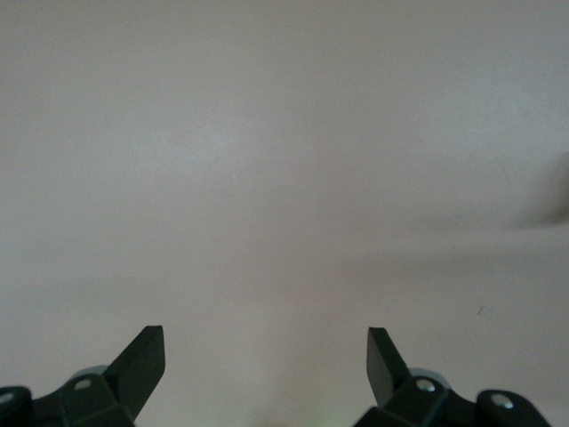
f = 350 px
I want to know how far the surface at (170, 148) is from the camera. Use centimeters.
It's 61 centimeters away.
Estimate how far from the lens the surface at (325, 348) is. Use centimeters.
Maybe 64 centimeters.
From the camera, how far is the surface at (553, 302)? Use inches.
Estimated at 24 inches.
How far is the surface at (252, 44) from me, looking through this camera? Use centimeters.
Depth: 58 centimeters.
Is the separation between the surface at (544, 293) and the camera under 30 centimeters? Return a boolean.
False
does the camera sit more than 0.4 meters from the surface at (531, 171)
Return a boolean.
True
